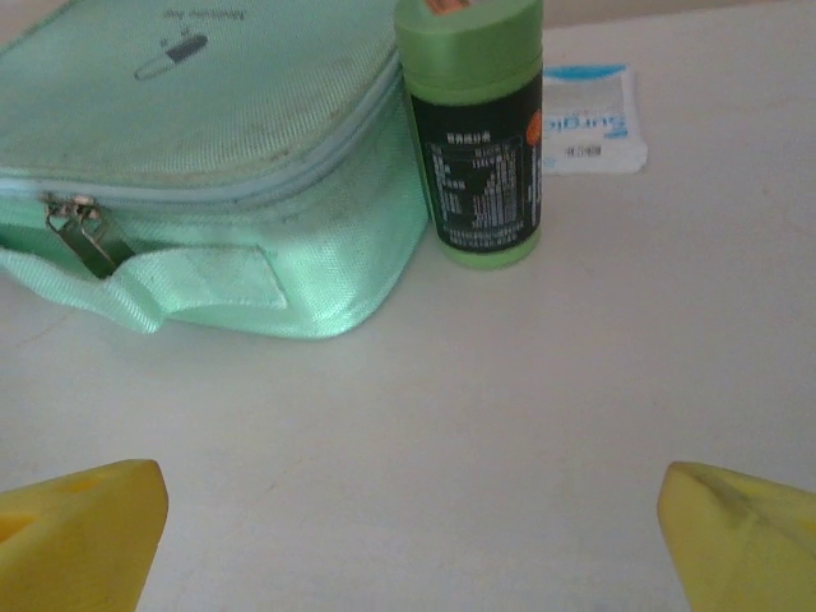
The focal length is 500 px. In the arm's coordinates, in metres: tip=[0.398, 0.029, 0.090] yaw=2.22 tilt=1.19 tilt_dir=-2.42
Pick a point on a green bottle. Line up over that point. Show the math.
Green bottle: pixel (476, 126)
Going straight down, the gripper lands at: (454, 581)
Gap right in the picture ≈ 0.022 m
Gap up in the picture ≈ 0.122 m
Picture right, in the arm's axes = (cos(yaw), sin(yaw)) = (cos(2.22), sin(2.22)) = (-0.605, 0.797)
Picture up, in the arm's axes = (-sin(yaw), cos(yaw)) = (-0.797, -0.605)
Move = gap right × picture right + gap up × picture up = 0.022 × (-0.605, 0.797) + 0.122 × (-0.797, -0.605) = (-0.111, -0.056) m
Goal = tip + move = (0.398, 0.029) + (-0.111, -0.056) = (0.287, -0.027) m
Length of the move = √((-0.111)² + (-0.056)²) = 0.124 m
Lined up before moving (within 0.02 m)? 0.124 ≥ 0.02, so no
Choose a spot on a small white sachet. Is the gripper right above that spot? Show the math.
Small white sachet: pixel (587, 123)
Going straight down, the gripper lands at: (454, 581)
Gap right in the picture ≈ 0.089 m
Gap up in the picture ≈ 0.227 m
Picture right, in the arm's axes = (cos(yaw), sin(yaw)) = (cos(2.22), sin(2.22)) = (-0.605, 0.797)
Picture up, in the arm's axes = (-sin(yaw), cos(yaw)) = (-0.797, -0.605)
Move = gap right × picture right + gap up × picture up = 0.089 × (-0.605, 0.797) + 0.227 × (-0.797, -0.605) = (-0.235, -0.066) m
Goal = tip + move = (0.398, 0.029) + (-0.235, -0.066) = (0.163, -0.037) m
Length of the move = √((-0.235)² + (-0.066)²) = 0.244 m
Lined up (within 0.02 m)? 0.244 ≥ 0.02, so no
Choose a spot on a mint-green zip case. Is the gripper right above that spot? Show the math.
Mint-green zip case: pixel (191, 154)
Going straight down, the gripper lands at: (454, 581)
Gap right in the picture ≈ -0.071 m
Gap up in the picture ≈ 0.109 m
Picture right, in the arm's axes = (cos(yaw), sin(yaw)) = (cos(2.22), sin(2.22)) = (-0.605, 0.797)
Picture up, in the arm's axes = (-sin(yaw), cos(yaw)) = (-0.797, -0.605)
Move = gap right × picture right + gap up × picture up = -0.071 × (-0.605, 0.797) + 0.109 × (-0.797, -0.605) = (-0.044, -0.123) m
Goal = tip + move = (0.398, 0.029) + (-0.044, -0.123) = (0.354, -0.094) m
Length of the move = √((-0.044)² + (-0.123)²) = 0.131 m
Lined up (within 0.02 m)? 0.131 ≥ 0.02, so no
